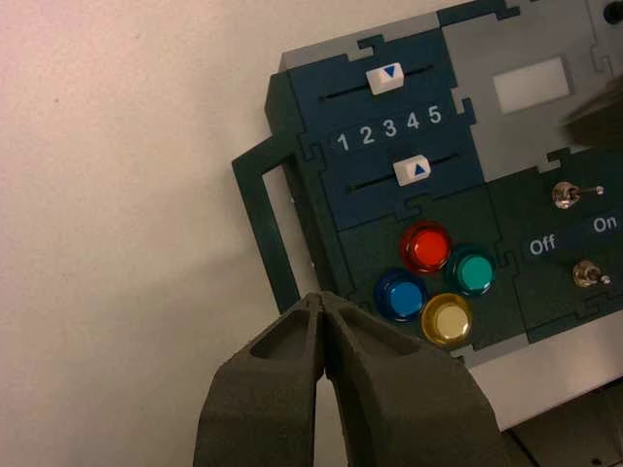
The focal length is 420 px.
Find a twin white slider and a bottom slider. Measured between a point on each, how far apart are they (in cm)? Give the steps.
Twin white slider: pixel (385, 79), depth ≈ 23.6 cm
Bottom slider: pixel (413, 170), depth ≈ 24.1 cm
Offset across the image ≈ 5.3 cm
Depth offset = 24.1 − 23.6 = 0.5 cm
Distance = √(offset across the image² + depth offset²) = √(5.3² + 0.5²) = 5.3 cm
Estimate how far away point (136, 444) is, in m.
0.332
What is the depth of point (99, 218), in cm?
32.1
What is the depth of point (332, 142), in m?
0.250
